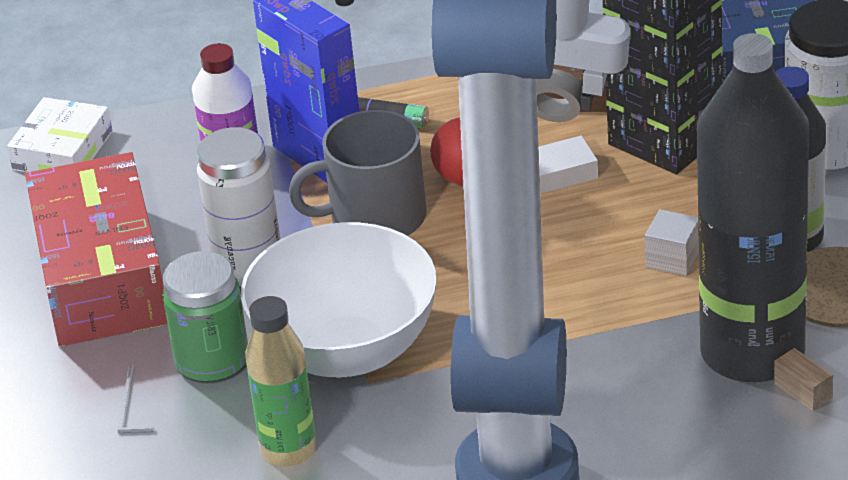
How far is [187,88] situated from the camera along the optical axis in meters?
3.898

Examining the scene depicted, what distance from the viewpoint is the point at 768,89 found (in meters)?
2.119

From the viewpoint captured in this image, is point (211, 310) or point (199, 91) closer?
point (211, 310)

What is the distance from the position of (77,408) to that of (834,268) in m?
0.659

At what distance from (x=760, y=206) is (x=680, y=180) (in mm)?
335

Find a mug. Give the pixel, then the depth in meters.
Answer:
(369, 172), 2.400 meters

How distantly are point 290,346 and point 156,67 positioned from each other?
1.823 m

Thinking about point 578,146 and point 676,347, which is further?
point 578,146

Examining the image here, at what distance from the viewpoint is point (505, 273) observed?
204.3 cm

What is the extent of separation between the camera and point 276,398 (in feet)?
7.189

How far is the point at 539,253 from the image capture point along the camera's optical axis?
2055 millimetres

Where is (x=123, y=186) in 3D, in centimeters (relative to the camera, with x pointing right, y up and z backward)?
(-26.6, 4.7, -243.2)

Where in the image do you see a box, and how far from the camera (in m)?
(96,249), 2.366 m

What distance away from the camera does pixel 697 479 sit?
219.2 cm

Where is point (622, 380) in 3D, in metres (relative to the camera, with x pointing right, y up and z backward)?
(0.165, -0.117, -2.289)

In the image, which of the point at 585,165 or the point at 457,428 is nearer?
the point at 457,428

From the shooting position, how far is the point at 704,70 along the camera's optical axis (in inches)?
96.91

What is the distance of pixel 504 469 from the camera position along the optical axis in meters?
2.151

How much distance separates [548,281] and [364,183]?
7.19 inches
